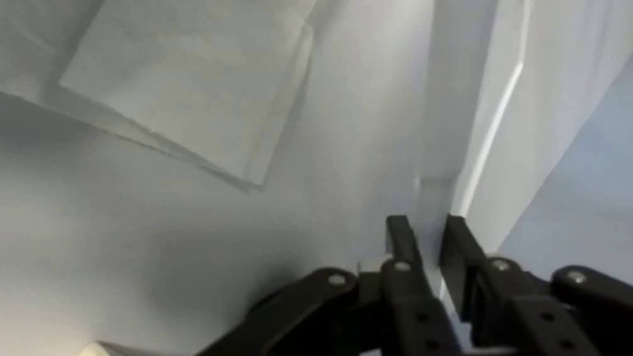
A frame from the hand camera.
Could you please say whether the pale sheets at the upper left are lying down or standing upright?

Lying down

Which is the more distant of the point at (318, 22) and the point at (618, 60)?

The point at (618, 60).

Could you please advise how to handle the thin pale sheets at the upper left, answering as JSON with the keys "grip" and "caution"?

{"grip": "pinch lightly near an edge", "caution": "move slowly to avoid tearing or creasing them"}

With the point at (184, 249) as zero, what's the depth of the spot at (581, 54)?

About 43.3 cm.

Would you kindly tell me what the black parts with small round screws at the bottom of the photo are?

They are the jaws of a robotic or hand-held gripper.

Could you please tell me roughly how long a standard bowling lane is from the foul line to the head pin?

It is 60 feet, or about 18.3 metres, from the foul line to the head pin.

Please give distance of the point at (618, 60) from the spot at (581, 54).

About 28.9 cm.

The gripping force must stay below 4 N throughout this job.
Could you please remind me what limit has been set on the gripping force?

The gripping force must stay below 4 N.

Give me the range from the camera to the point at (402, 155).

About 31.9 cm.

